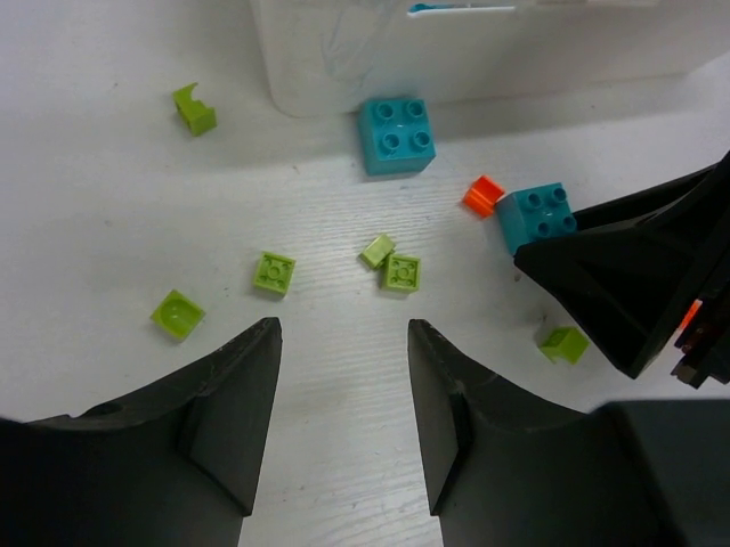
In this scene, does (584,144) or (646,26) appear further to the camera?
(584,144)

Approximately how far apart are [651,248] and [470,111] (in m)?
0.131

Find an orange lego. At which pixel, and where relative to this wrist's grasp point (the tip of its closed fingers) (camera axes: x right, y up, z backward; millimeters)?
(485, 196), offset (70, 62, -92)

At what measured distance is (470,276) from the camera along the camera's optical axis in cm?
23.7

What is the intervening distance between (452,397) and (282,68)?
16.1 cm

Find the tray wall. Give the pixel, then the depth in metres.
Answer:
(456, 57), 0.201 metres

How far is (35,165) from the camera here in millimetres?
197

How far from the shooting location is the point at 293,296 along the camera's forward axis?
0.213 metres

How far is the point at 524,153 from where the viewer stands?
0.258 meters

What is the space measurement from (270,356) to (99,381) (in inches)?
4.06

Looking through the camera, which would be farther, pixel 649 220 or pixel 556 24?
pixel 556 24

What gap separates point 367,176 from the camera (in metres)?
0.233

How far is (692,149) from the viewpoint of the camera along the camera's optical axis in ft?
0.953

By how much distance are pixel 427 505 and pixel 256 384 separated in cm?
13.7

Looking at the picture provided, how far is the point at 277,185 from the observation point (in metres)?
0.221

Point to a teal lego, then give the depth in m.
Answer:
[397, 135], 0.215 m

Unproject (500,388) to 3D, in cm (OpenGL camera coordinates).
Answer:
(2.6, -2.1, -8.7)

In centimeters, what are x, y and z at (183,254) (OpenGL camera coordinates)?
(-8.5, 1.2, -20.5)

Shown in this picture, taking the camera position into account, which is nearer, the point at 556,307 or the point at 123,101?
the point at 123,101

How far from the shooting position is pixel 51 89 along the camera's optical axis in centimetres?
20.4
